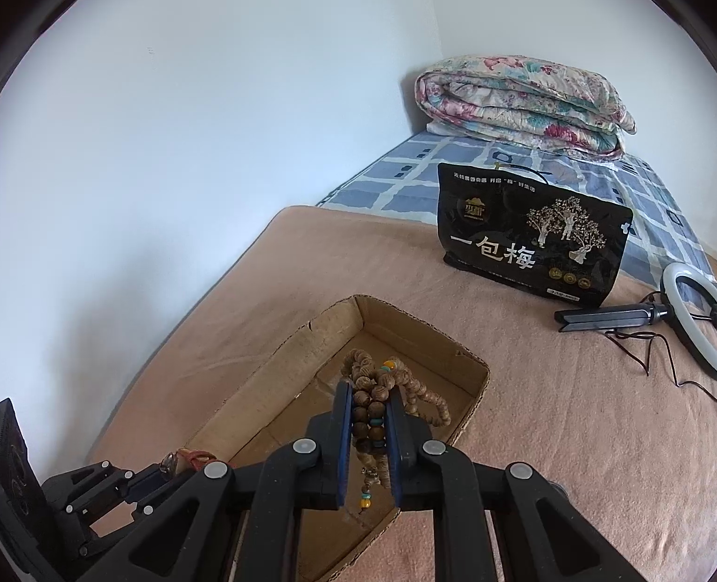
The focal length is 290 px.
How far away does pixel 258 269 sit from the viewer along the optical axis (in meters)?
0.47

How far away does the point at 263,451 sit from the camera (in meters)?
0.25

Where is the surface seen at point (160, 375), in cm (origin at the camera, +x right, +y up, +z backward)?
(-30.2, -12.0, -34.8)

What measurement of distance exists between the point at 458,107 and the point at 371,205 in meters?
0.54

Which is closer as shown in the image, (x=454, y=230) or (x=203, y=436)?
(x=203, y=436)

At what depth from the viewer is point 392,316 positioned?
0.922 feet

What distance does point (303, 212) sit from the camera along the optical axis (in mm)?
548

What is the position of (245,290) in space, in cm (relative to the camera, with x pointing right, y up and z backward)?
(-18.0, 0.3, -43.6)

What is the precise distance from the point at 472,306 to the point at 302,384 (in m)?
0.22

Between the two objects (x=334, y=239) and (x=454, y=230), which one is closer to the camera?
(x=454, y=230)

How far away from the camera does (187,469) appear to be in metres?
0.13

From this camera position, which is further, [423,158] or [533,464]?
[423,158]

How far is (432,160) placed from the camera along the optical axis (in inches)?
28.14

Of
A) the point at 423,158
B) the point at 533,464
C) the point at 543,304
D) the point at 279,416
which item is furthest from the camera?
the point at 423,158

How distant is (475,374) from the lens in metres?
0.23

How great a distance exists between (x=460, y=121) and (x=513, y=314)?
30.56 inches

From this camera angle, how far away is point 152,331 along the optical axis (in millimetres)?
389

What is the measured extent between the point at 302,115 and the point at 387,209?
0.28m

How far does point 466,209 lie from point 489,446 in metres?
0.26

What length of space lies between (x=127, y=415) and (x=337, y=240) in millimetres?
455

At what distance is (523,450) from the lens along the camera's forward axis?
20.3cm

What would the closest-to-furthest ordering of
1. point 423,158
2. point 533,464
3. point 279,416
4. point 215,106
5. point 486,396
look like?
point 533,464, point 486,396, point 279,416, point 215,106, point 423,158

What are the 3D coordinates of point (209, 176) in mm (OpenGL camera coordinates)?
(-249, 198, -413)
